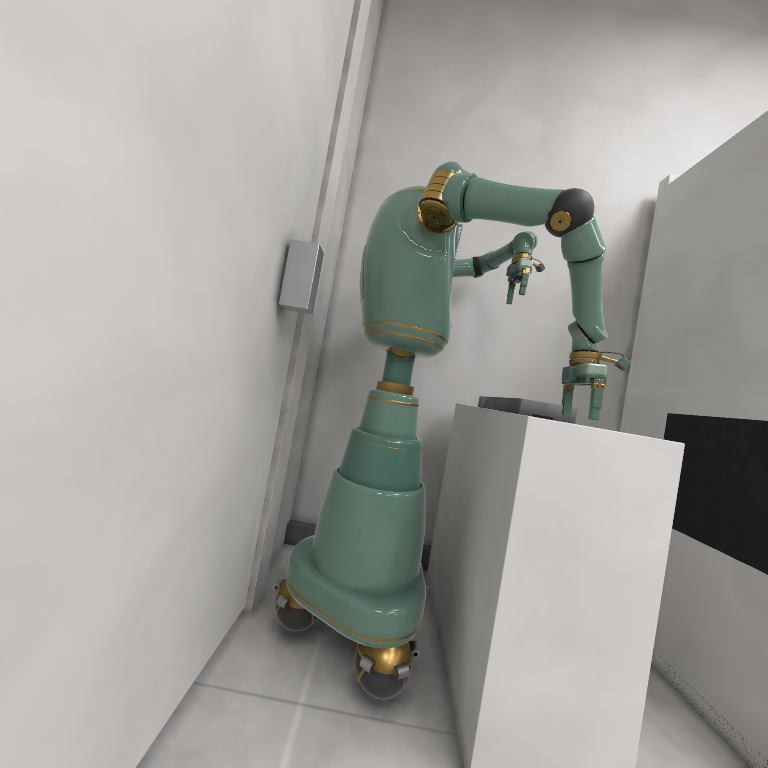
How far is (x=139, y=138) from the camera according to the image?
1.229ft

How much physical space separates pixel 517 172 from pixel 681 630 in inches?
79.47

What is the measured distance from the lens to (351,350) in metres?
1.602

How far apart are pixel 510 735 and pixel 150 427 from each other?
96.9 centimetres

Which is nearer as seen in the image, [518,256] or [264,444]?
[264,444]

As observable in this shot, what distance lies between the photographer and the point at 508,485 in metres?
0.746

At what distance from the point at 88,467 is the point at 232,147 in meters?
0.551

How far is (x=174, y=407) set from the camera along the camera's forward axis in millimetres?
519

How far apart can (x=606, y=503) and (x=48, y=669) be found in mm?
954

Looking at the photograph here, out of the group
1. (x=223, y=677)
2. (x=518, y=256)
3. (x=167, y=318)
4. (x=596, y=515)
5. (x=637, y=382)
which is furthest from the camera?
(x=637, y=382)

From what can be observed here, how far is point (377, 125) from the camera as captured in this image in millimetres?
1627

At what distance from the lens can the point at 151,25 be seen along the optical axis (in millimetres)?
365

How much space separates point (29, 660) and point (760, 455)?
63.94 inches

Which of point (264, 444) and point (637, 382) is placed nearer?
point (264, 444)

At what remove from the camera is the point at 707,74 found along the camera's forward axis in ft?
5.250

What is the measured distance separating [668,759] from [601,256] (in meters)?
1.291

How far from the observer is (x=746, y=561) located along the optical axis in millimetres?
923

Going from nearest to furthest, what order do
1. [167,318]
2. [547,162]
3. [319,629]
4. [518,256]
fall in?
[167,318] → [319,629] → [518,256] → [547,162]

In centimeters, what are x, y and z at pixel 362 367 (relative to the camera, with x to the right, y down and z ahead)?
(-10.9, -8.4, 159.8)

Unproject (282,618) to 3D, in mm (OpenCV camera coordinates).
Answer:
(-317, 731, 982)

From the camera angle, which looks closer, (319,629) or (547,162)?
(319,629)

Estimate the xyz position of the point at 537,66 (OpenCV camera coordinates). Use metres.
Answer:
(0.789, -1.633, 1.618)

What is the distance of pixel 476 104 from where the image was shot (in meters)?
1.620
